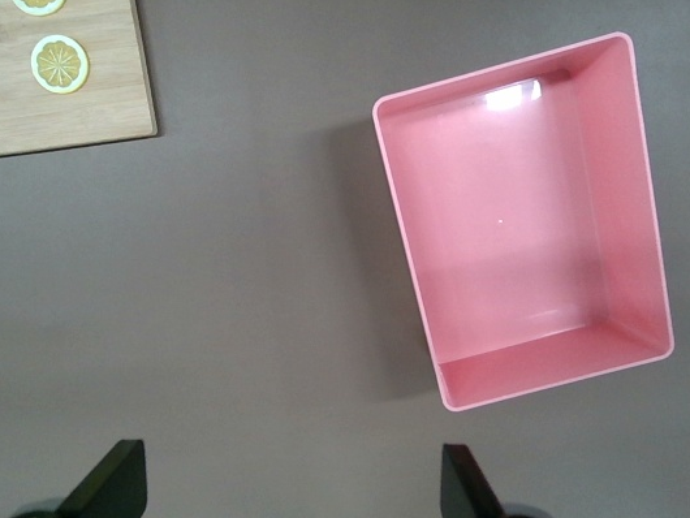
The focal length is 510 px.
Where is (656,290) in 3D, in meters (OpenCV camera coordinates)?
(0.313, 0.032, 0.510)

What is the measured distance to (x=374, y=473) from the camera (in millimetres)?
628

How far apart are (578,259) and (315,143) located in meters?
0.332

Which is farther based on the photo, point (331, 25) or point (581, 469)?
point (581, 469)

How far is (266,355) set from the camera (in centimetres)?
60.0

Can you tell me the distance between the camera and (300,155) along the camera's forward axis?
1.850ft

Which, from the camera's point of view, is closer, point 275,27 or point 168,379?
point 275,27

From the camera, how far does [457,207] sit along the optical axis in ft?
1.896

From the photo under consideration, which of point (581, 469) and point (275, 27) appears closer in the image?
point (275, 27)

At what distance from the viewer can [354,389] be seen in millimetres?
610

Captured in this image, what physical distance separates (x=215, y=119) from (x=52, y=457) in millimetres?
466

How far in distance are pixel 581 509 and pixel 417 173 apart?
0.477 metres

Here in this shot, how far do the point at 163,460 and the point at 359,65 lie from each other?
527mm

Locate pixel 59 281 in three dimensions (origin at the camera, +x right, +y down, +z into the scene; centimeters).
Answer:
(-33.5, 2.7, 57.7)

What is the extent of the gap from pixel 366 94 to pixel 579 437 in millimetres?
490

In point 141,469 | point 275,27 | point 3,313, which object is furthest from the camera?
point 3,313

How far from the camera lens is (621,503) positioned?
0.640m

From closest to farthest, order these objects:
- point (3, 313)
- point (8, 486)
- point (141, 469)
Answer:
point (141, 469), point (3, 313), point (8, 486)

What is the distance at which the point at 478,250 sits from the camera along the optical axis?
1.927 ft

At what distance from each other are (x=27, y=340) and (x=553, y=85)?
674 mm

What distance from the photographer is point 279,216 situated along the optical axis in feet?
1.883

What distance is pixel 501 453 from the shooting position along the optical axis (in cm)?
62.7

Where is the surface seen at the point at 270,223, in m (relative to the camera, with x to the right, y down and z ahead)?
(-0.086, -0.041, 0.575)
